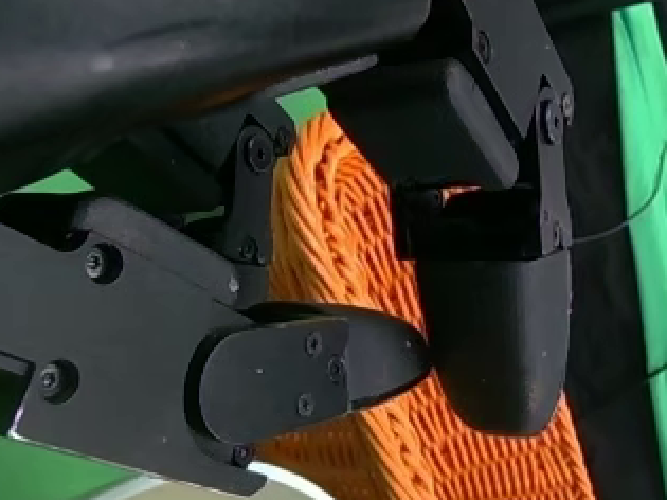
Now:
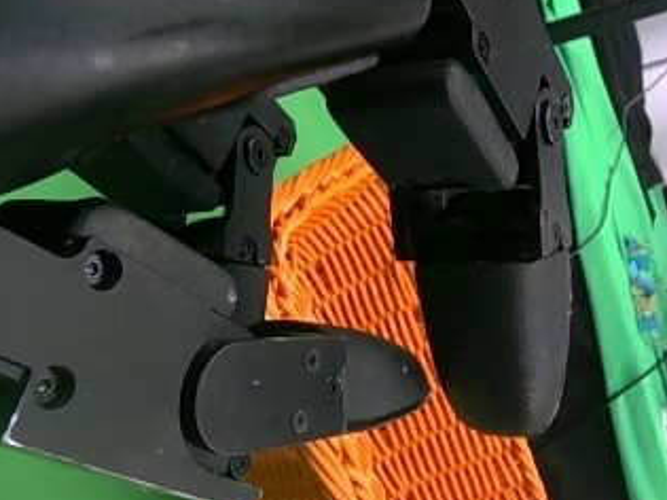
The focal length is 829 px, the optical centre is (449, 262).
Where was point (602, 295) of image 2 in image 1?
[649, 269]
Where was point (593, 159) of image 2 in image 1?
[649, 131]
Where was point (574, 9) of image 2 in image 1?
out of view
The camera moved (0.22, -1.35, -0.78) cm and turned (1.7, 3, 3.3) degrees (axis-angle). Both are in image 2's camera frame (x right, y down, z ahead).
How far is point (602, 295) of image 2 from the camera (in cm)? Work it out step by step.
Match in image 1: (649, 269)
Lens distortion: small
Without the rotation = (649, 269) rotated by (-1.7, -3, -3.3) degrees = (604, 283)
Shift in y = 283 − 295 = -12 px
Pixels from centre = 283 − 262 = 21 px
Depth = (focal length × move down − pixels from centre × move ahead) ÷ shift = (829 × (-1.35) − 21 × (-0.78)) ÷ (-12) = (-1119.15 − (-16.38)) ÷ (-12) = -1102.77 ÷ (-12) = 91.9 cm
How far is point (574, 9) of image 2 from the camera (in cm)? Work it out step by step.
Match in image 1: out of view, so can't triangulate
Depth ≈ 99.6 cm
